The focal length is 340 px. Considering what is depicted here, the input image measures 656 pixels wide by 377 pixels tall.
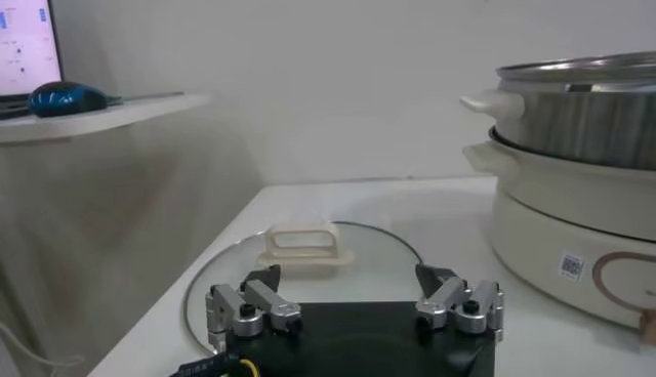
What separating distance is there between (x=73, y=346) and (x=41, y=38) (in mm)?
881

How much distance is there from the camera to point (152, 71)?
0.698 metres

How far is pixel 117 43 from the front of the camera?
68.6cm

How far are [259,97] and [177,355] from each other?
51.5cm

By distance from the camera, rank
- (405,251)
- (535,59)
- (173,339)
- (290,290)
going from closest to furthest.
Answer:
(173,339), (290,290), (405,251), (535,59)

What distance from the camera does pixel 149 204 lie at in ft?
2.643

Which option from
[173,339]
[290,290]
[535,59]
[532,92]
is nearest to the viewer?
[532,92]

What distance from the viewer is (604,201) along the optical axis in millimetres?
270

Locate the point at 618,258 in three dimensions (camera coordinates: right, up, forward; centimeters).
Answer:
(23.5, -5.5, 27.3)

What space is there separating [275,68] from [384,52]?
21.6 cm

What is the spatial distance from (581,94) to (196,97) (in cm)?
55.4

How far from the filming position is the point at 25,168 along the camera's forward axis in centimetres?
81.3

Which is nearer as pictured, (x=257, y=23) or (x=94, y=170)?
(x=257, y=23)

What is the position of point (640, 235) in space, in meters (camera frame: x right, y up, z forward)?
(0.242, -0.034, 0.261)

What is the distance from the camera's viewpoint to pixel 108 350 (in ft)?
3.275

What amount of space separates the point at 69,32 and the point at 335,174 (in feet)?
2.055

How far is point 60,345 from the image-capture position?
1.013 metres

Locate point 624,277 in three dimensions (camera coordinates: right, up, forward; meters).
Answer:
(0.241, -0.070, 0.273)

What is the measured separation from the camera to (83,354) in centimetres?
101.7

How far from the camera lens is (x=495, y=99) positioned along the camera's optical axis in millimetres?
330

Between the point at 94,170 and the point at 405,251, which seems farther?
the point at 94,170

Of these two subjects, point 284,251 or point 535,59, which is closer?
point 284,251

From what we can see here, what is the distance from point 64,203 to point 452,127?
936 millimetres
